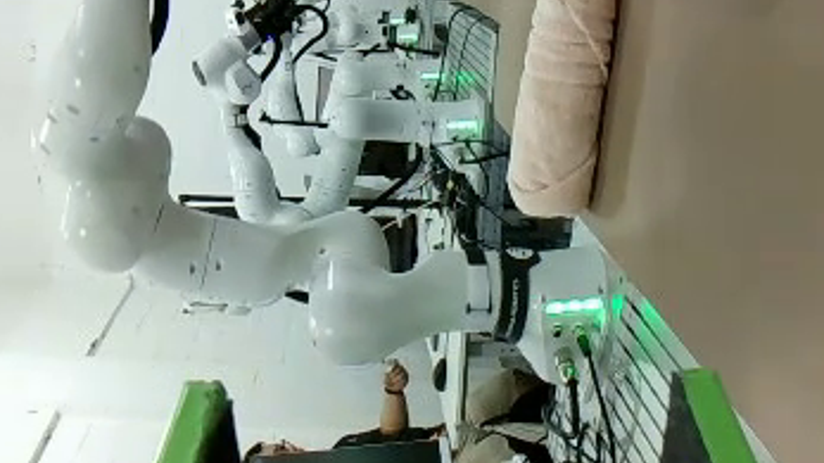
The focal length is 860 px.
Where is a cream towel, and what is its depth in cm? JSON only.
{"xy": [554, 153], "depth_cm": 75.4}
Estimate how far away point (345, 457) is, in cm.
151.6
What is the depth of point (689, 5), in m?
0.587
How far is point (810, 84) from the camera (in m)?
0.425
